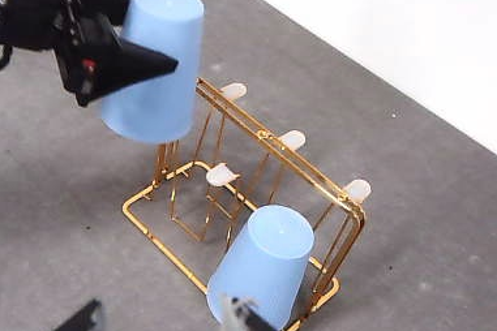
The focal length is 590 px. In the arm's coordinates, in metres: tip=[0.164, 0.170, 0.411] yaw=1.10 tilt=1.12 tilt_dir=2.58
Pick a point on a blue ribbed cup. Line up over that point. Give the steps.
Blue ribbed cup: at (151, 111)
Spot straight below the gripper: below the picture
Error right in the picture ≈ 0.017 m
Error up in the picture ≈ 0.310 m
Picture right, in the arm's axes = (cos(yaw), sin(yaw)) = (cos(1.10), sin(1.10)) = (0.454, 0.891)
Picture up, in the arm's axes = (-sin(yaw), cos(yaw)) = (-0.891, 0.454)
Move = error right * picture right + error up * picture up = 0.017 * (0.454, 0.891) + 0.310 * (-0.891, 0.454) = (-0.268, 0.156) m
Target = tip + move = (0.164, 0.170) + (-0.268, 0.156) = (-0.104, 0.326) m
Length of the move = sqrt((-0.268)^2 + 0.156^2) = 0.310 m
Lined up to begin with (within 0.02 m)? 0.310 >= 0.02, so no
